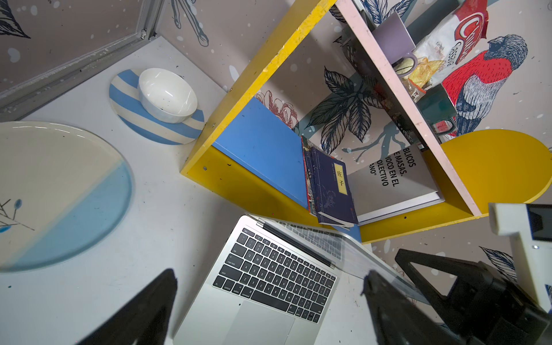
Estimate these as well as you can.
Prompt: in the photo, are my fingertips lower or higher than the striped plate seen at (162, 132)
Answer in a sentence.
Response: In the photo, the fingertips appear lower than the striped plate seen at (162, 132).

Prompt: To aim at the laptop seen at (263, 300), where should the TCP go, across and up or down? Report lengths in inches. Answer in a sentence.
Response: The move is 0.7 in left and 10.9 in down.

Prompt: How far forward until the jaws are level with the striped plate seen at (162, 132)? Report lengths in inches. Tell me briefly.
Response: 14.5 in along the approach axis.

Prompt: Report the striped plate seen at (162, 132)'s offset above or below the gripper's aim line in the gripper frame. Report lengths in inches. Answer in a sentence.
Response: For the arm to point straight at the striped plate seen at (162, 132), its up/down shift in the end effector's frame is 1.7 in down.

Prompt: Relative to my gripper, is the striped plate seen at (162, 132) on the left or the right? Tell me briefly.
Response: Going by the photo, left.

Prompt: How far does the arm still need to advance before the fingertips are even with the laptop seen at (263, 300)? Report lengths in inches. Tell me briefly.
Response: Still 6.1 in.

